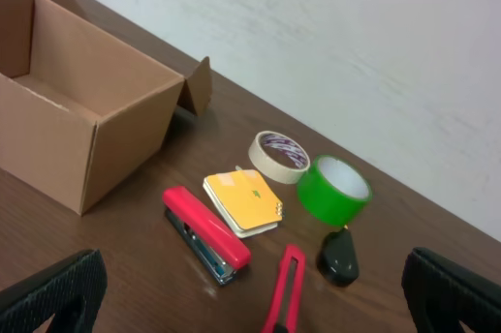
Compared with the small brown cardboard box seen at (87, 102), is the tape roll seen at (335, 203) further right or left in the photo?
Right.
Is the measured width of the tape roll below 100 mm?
Yes.
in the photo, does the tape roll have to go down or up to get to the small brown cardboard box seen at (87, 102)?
Up.
